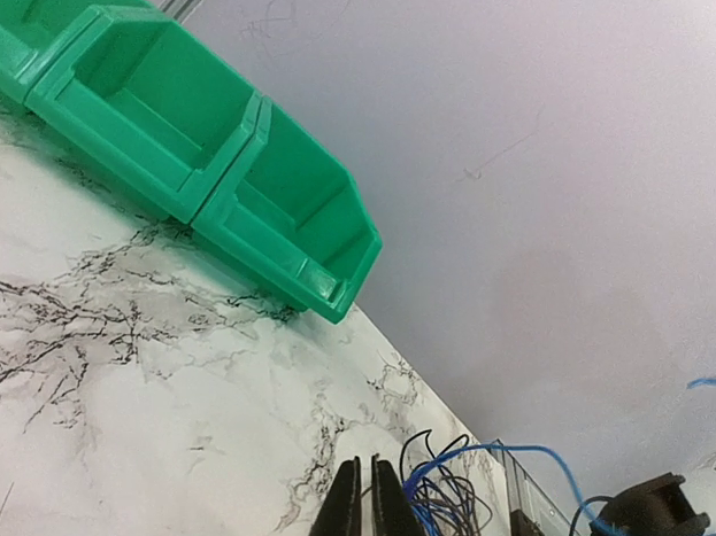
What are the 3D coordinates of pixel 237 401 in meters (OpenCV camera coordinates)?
(-0.060, 0.066, 0.178)

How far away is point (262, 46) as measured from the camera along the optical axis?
421mm

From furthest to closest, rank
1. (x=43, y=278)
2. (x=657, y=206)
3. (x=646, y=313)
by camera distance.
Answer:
1. (x=646, y=313)
2. (x=657, y=206)
3. (x=43, y=278)

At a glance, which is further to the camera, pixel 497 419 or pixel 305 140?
pixel 497 419

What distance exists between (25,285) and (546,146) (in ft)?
1.450

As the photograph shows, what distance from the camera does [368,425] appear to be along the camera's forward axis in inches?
9.90

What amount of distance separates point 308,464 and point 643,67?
19.70 inches

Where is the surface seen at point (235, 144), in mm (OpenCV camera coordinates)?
(-71, -72, 210)

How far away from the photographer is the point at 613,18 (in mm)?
315

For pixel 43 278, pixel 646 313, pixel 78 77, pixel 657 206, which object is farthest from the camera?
pixel 646 313

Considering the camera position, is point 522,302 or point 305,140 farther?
point 522,302

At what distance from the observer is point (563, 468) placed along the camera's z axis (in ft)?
1.394

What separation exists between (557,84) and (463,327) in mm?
294

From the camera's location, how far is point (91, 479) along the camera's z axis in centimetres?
9.6

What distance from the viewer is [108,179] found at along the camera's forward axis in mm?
187

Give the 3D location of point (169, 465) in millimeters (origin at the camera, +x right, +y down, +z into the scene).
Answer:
(-73, 76, 125)

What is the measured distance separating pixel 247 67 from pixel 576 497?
733 mm

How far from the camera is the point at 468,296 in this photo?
1.370 feet

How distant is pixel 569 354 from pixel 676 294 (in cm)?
15.7

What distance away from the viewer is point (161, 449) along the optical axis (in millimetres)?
127

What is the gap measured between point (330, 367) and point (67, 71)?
0.250 meters

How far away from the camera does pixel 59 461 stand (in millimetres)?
90

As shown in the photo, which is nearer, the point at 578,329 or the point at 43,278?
the point at 43,278
